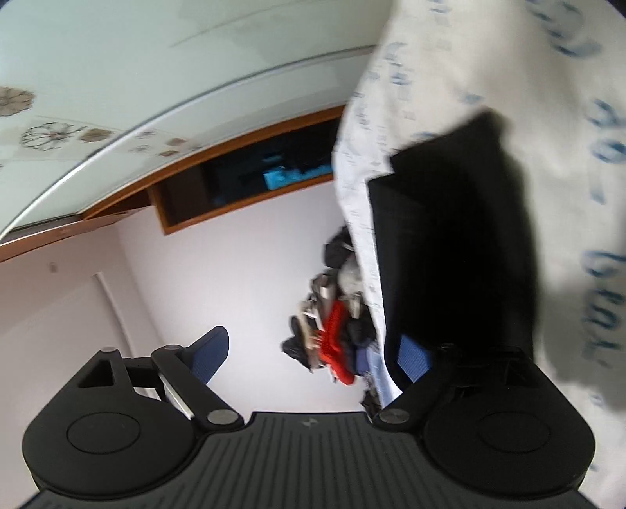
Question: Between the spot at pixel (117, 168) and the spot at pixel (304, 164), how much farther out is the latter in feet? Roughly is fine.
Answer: It's 7 feet farther away.

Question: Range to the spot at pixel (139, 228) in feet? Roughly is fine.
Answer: Approximately 9 feet.

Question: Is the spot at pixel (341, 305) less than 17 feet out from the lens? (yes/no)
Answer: yes

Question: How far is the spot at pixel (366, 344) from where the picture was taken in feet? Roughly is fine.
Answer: Its depth is about 7 feet.

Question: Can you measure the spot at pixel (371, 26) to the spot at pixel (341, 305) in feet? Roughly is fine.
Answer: It's about 7 feet.

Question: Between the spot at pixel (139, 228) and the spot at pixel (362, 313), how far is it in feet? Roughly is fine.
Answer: roughly 8 feet

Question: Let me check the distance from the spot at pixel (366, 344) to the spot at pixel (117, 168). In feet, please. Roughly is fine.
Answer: Best guess: 6 feet.

